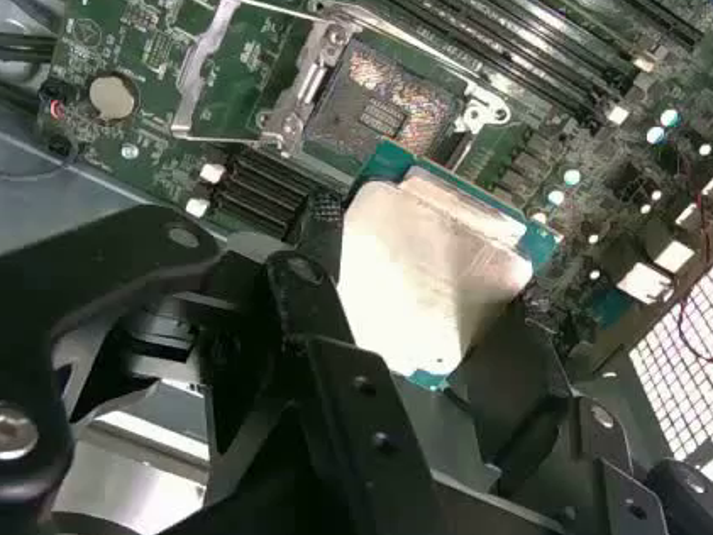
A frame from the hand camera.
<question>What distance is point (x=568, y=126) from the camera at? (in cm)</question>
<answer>31.5 centimeters</answer>
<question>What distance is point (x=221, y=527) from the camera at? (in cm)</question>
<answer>6.8 centimeters</answer>
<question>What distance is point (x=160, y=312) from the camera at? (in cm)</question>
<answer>10.2 centimeters</answer>
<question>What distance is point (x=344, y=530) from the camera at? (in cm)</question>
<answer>6.7 centimeters</answer>
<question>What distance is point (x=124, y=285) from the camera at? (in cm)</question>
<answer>8.7 centimeters</answer>
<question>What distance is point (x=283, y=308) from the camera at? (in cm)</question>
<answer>10.1 centimeters</answer>
